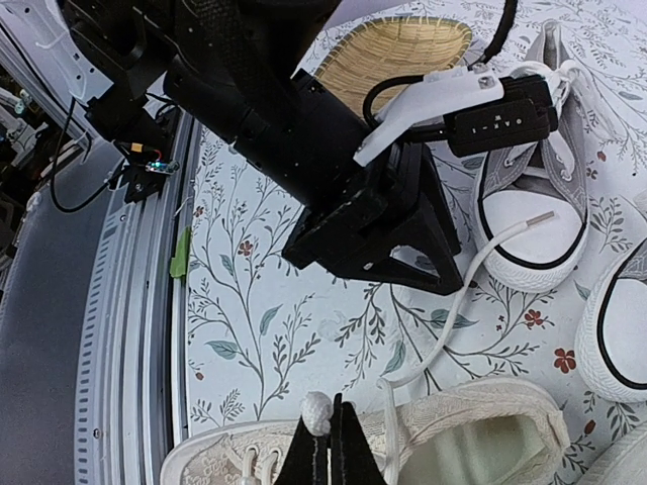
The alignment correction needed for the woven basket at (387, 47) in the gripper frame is 0.081 m to the right and 0.144 m up.
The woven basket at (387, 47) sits 0.430 m from the gripper's fingertips.
